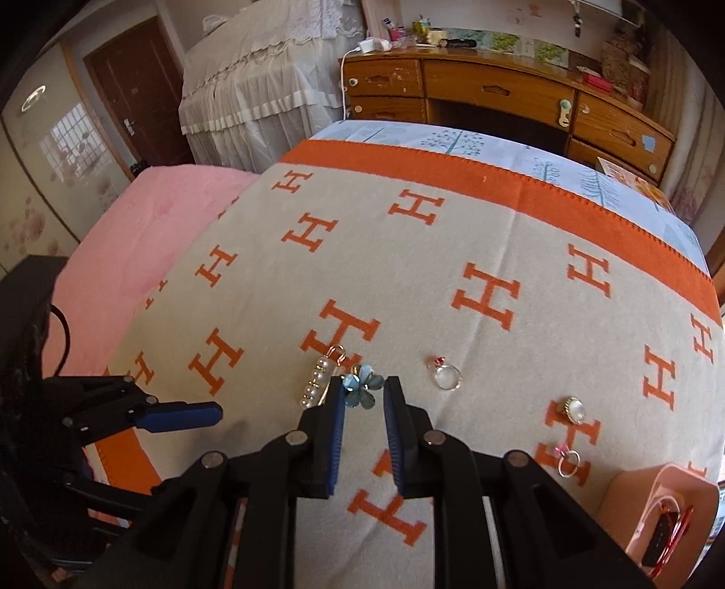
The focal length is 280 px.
**Question:** Estimate the true distance between the point at x=521, y=388 and the point at x=190, y=133. Use millimeters. Tell me briefly.
**Answer:** Around 2382 mm, point to point.

**Question:** From the viewpoint of this shot, is the point at x=327, y=491 under 31 mm away? Reply YES or NO.
**Answer:** NO

**Question:** Less than 40 mm between the lens and the point at x=426, y=475? Reply YES or NO.
**Answer:** NO

**Question:** Please identify which of the point at x=414, y=512 and the point at x=190, y=133 is nearest the camera. Tell me briefly.
**Answer:** The point at x=414, y=512, I think.

**Question:** So which is further, the point at x=521, y=388 or the point at x=418, y=246? Answer in a sentence.
**Answer:** That would be the point at x=418, y=246.

**Question:** Say the depth of the point at x=434, y=131. Use millimeters. Tell me briefly.
**Answer:** Somewhere near 346 mm.

**Question:** How far is the point at x=327, y=491 to the point at x=434, y=131? Use millimeters. Tell me briefly.
**Answer:** Approximately 446 mm.

